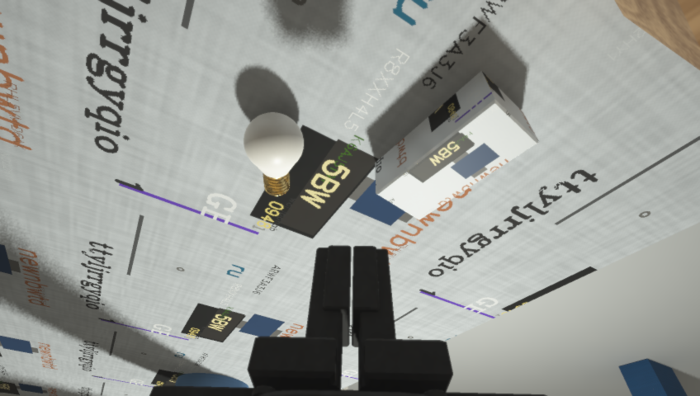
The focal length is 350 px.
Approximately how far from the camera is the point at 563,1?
4.48 inches

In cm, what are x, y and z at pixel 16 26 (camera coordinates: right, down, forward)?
(-12.2, -6.3, 12.7)

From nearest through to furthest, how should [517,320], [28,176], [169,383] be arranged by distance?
[28,176]
[169,383]
[517,320]

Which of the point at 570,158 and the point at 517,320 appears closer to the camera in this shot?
the point at 570,158

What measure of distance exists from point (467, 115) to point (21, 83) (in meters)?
0.18

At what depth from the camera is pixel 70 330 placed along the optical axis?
335 mm

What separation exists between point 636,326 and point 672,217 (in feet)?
7.75

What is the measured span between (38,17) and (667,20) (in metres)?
0.19

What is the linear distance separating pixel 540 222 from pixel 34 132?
25.9cm

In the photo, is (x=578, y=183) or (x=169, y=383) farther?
(x=169, y=383)

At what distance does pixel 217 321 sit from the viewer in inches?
12.05

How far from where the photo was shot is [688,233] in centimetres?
134.8

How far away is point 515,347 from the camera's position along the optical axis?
2.22m

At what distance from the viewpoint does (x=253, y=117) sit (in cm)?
15.1

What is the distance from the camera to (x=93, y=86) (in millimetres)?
143

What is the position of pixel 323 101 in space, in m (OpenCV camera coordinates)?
(-0.011, -0.040, 0.144)

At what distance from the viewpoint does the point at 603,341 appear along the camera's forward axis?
6.898 feet
